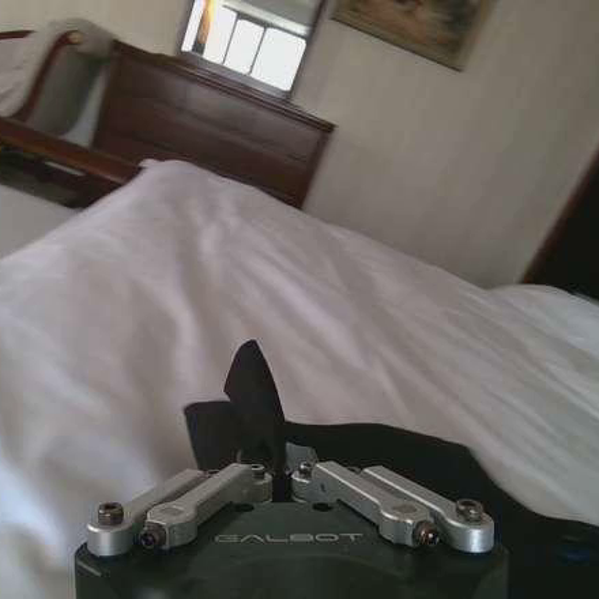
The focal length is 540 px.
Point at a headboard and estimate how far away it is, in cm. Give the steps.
Position in the image: (166, 108)
Endpoints: (105, 97), (320, 154)
Apparent span = sqrt((320 - 105)**2 + (154 - 97)**2) = 222 px
Real span ~ 111.1 cm
Distance = focal length * real span / apparent span = 540 * 111.1 / 222 = 270.2 cm
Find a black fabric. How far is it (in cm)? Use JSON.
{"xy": [592, 588], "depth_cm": 35.5}
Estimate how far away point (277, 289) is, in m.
0.690
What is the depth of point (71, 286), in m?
0.490
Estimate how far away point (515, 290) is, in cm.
149.3
